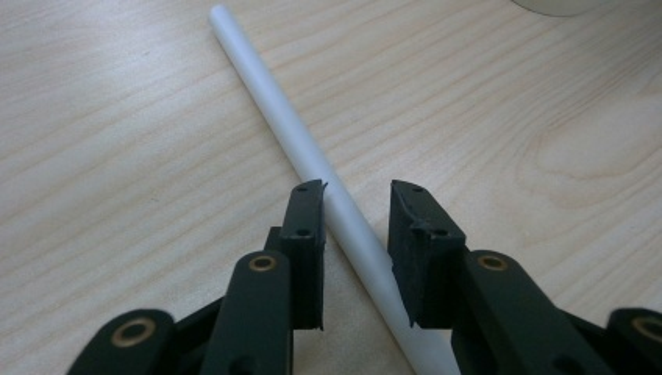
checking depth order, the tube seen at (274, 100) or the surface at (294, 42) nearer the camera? the tube seen at (274, 100)
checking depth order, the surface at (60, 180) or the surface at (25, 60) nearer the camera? the surface at (60, 180)
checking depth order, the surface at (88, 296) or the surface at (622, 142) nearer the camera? the surface at (88, 296)
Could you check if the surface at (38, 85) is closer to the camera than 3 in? no
